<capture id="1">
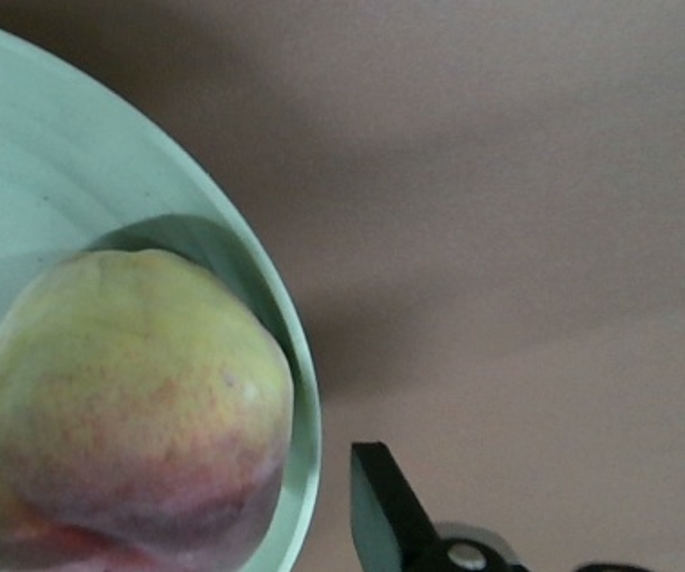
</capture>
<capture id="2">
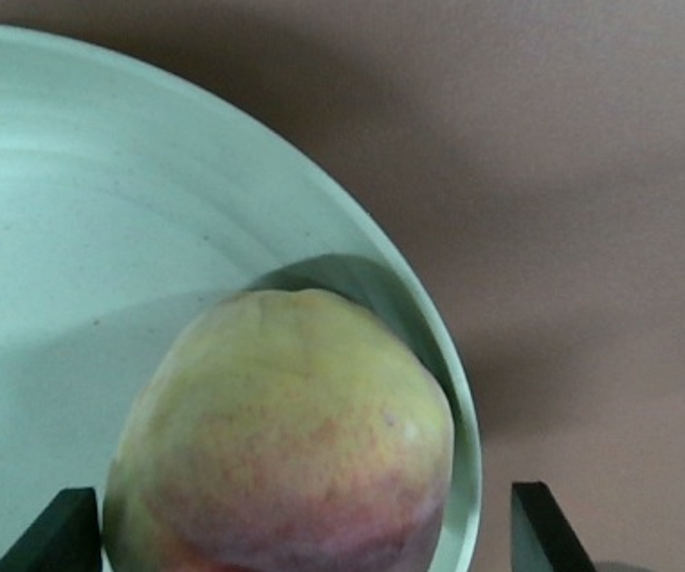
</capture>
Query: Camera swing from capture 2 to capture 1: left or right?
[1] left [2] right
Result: [2] right
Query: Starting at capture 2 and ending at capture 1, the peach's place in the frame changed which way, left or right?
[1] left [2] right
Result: [1] left
